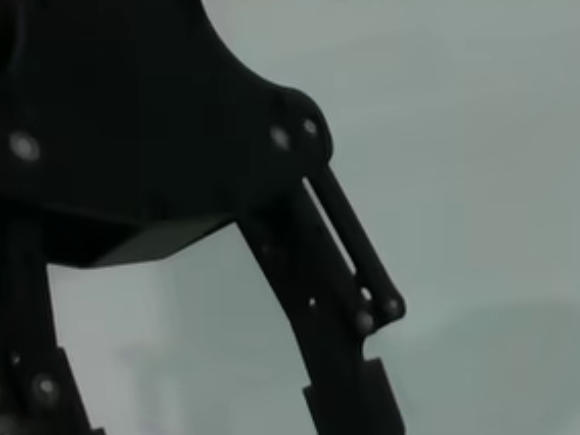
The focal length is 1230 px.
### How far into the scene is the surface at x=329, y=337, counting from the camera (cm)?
24.2

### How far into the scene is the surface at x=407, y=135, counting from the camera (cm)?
55.8

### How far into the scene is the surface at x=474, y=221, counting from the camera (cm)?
50.9

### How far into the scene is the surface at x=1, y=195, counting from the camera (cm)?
19.1

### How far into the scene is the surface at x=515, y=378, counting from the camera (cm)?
43.6

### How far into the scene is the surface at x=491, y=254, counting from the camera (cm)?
49.2

